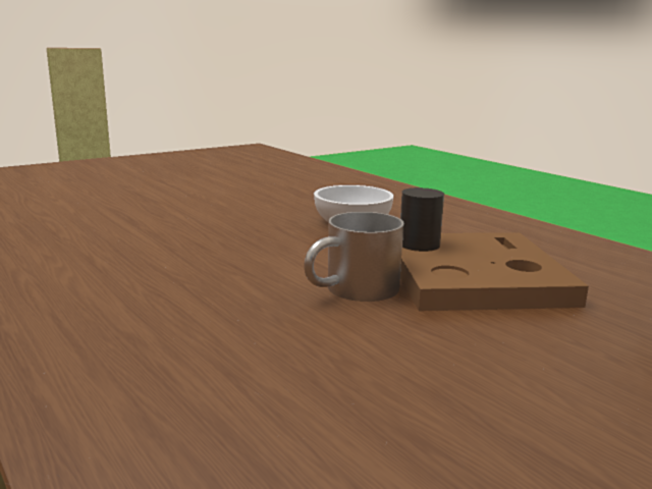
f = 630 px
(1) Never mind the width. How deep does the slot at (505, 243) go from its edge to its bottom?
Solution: 1.0 cm.
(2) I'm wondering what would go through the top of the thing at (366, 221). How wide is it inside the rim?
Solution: 7.6 cm.
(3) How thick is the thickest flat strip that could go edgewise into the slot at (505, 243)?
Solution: 1.4 cm.
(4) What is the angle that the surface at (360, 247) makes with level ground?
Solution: 90°.
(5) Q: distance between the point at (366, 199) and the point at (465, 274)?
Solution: 32.1 cm.
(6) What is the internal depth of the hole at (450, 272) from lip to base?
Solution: 0.4 cm.
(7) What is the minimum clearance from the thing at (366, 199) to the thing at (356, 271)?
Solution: 15.6 cm.
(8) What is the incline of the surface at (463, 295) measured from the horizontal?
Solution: 90°.
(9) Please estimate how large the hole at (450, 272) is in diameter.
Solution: 4.1 cm.
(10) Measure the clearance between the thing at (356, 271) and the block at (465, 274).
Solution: 0.7 cm.
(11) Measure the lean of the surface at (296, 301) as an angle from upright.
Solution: 90°.
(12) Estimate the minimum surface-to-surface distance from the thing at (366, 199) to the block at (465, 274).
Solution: 7.8 cm.
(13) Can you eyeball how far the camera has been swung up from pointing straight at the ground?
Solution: 72°.
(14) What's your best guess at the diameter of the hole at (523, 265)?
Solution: 4.0 cm.
